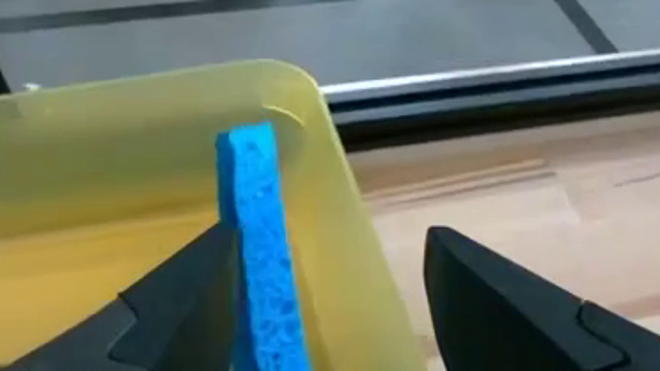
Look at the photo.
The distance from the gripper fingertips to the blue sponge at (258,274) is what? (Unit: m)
0.034
